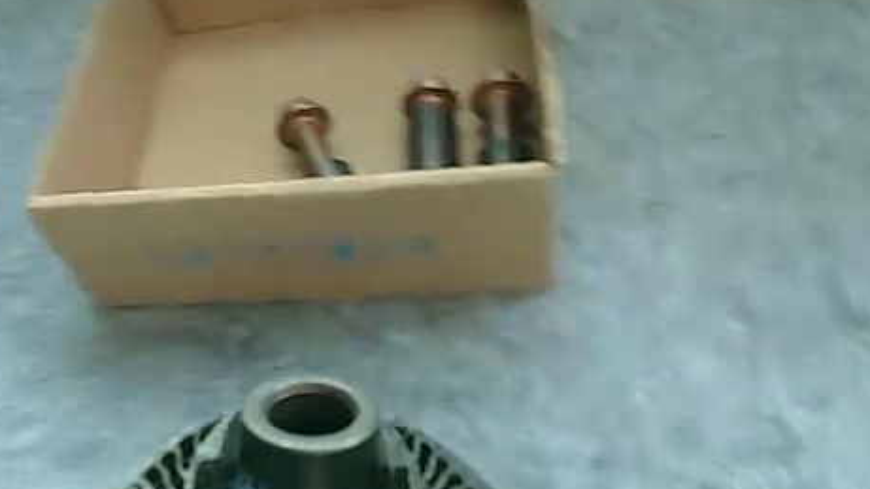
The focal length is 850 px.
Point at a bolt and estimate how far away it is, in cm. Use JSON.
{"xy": [433, 104], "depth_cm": 29.1}
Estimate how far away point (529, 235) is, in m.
0.244
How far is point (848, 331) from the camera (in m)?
0.236
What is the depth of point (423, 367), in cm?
25.6
